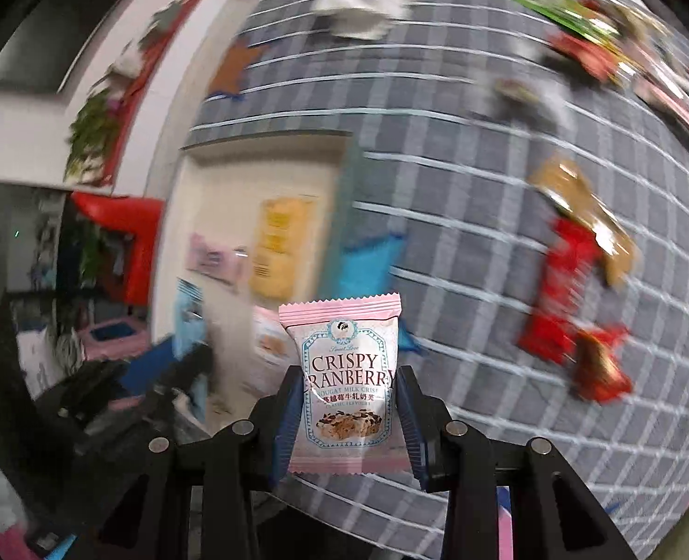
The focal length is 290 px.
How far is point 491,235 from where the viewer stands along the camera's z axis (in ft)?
0.541

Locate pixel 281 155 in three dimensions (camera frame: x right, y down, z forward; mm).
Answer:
(-53, -105, 222)

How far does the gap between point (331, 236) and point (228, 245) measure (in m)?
0.110

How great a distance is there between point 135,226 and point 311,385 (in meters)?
0.893

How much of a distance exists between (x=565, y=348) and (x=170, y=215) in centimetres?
37.0

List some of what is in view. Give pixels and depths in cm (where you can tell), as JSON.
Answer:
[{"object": "pink Crispy Cranberry packet", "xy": [347, 387], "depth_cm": 10.6}, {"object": "red candy", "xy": [600, 368]}, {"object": "red packet", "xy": [561, 284], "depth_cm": 14.2}, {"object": "gold packet", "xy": [579, 210], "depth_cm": 13.7}]

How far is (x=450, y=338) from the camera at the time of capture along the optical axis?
0.573 feet

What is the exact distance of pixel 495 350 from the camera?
0.163 meters

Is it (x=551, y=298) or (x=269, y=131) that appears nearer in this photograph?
(x=551, y=298)

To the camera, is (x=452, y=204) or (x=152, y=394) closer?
(x=152, y=394)

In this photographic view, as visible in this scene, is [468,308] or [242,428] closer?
[242,428]

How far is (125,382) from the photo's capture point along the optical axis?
0.138 meters

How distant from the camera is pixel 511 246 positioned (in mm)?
160

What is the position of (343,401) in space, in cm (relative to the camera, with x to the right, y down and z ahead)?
(0.0, 4.7, 10.4)

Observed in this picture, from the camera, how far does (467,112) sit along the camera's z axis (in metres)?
0.169

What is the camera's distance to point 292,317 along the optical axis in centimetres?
11.8

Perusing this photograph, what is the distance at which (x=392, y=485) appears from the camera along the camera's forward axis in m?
0.185

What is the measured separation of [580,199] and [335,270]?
0.598ft
